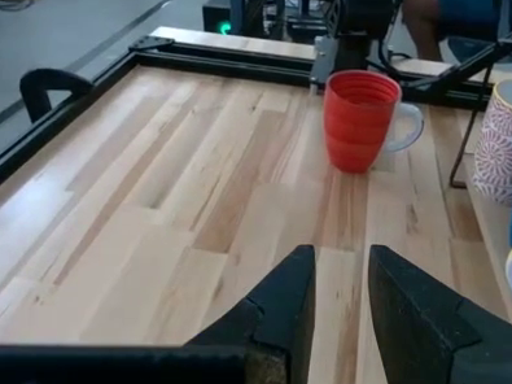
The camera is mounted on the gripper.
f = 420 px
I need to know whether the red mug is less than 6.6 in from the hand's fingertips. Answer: no
